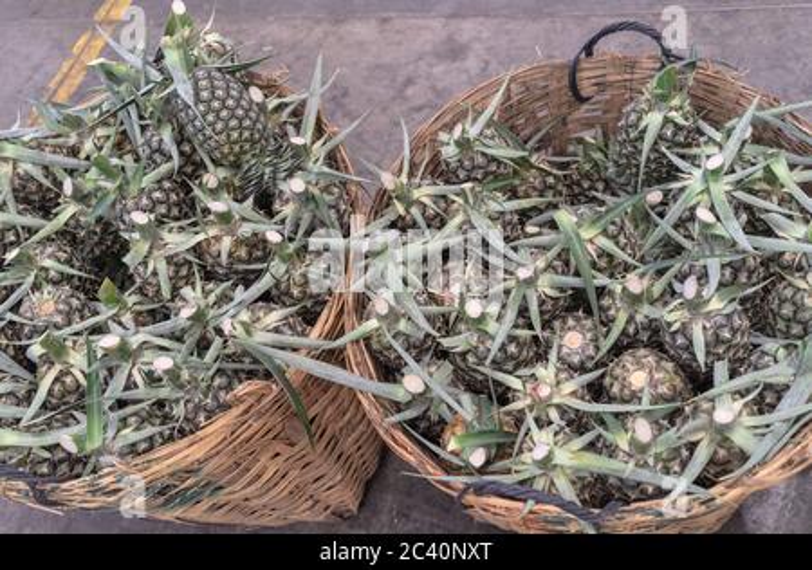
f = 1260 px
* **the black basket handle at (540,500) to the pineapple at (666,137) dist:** 59 cm
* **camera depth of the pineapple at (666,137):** 181 cm
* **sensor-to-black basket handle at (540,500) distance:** 153 cm
